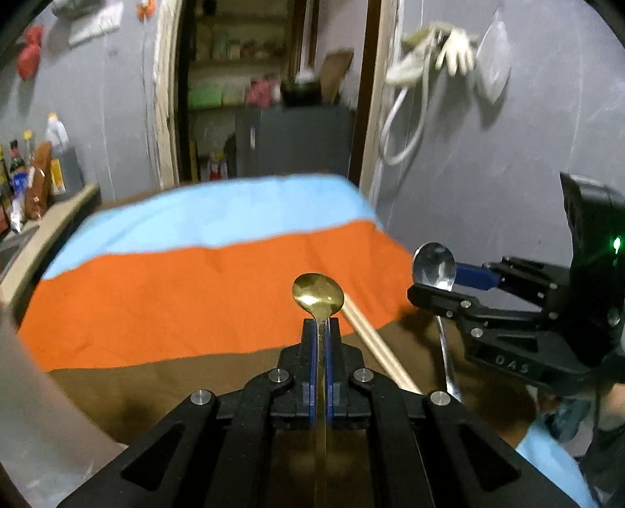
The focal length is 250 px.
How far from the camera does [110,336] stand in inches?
6.03

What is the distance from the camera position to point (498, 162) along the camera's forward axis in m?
0.526

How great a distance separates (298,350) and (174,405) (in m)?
0.106

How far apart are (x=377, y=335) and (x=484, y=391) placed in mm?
105

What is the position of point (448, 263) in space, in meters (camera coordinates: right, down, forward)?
(0.105, 0.007, 0.174)

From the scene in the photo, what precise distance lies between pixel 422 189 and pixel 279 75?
5.189 feet

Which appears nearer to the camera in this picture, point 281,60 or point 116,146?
point 116,146

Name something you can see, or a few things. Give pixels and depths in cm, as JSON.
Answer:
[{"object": "gold spoon", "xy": [318, 294], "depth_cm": 13.7}, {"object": "striped cloth", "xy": [186, 297], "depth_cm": 20.5}]

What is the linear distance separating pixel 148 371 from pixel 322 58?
1.828m

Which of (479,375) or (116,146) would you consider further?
(116,146)

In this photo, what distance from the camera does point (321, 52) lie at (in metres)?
1.300

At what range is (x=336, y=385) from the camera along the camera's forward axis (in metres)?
0.074

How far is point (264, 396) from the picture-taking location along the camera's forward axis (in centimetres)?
6.8

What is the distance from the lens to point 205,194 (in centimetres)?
34.8

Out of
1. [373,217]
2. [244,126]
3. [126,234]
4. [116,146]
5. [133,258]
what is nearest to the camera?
[133,258]

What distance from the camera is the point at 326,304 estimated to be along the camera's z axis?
5.24 inches

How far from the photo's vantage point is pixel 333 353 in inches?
3.61

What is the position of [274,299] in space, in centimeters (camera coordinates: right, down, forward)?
(-3.4, 4.0, 21.5)
